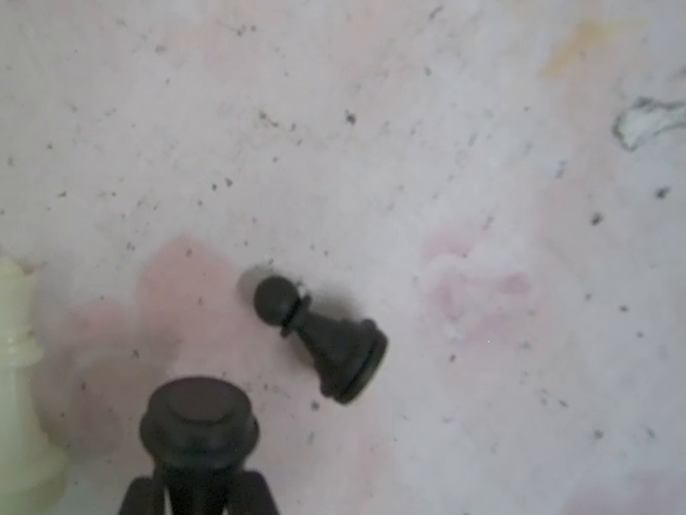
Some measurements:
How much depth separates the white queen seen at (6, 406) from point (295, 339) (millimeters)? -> 24
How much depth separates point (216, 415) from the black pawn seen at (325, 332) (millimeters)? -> 28
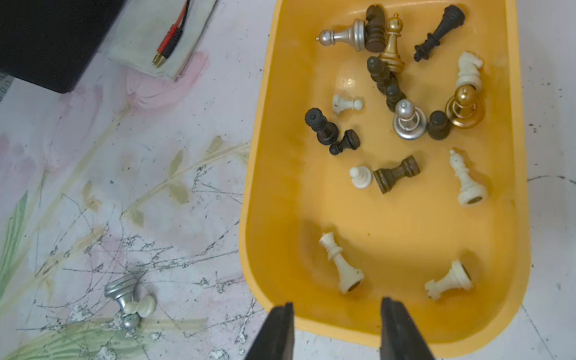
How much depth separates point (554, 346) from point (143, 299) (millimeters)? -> 135
